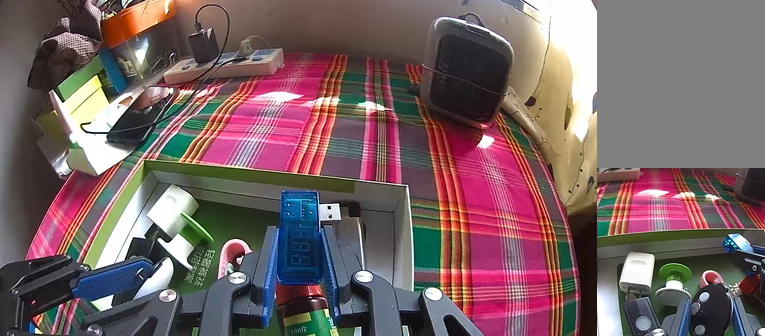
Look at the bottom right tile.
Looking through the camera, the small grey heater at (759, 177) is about 32.3 cm away.
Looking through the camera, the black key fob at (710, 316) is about 10.4 cm away.
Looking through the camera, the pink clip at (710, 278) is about 17.3 cm away.
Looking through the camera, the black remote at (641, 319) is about 12.3 cm away.
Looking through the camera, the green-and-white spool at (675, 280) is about 15.2 cm away.
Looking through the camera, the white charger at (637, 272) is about 15.7 cm away.
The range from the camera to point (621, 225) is 23.3 cm.
